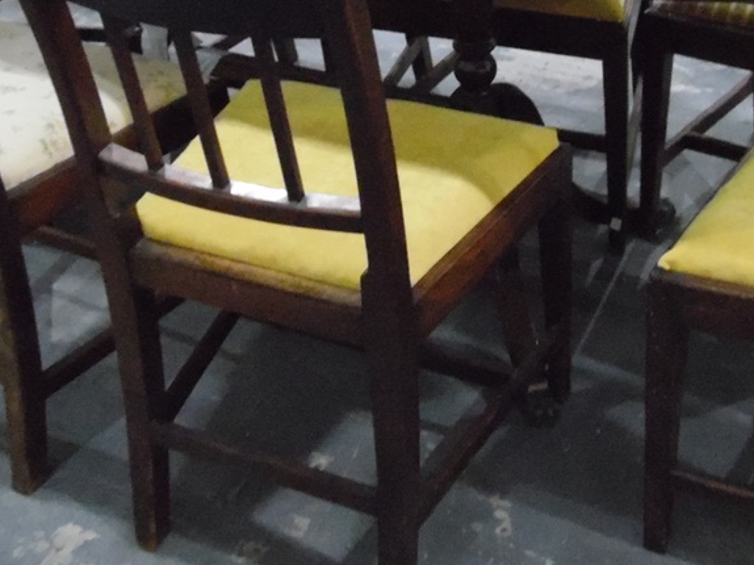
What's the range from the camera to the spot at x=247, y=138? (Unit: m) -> That's 1.76 metres.
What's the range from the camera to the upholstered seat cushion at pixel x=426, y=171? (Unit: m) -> That's 1.67 metres.
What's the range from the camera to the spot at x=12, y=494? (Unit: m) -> That's 1.90 metres.
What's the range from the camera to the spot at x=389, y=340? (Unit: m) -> That's 1.52 metres.
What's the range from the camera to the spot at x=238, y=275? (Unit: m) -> That's 1.60 metres.
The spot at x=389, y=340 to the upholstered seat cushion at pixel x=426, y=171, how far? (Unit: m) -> It's about 0.23 metres.
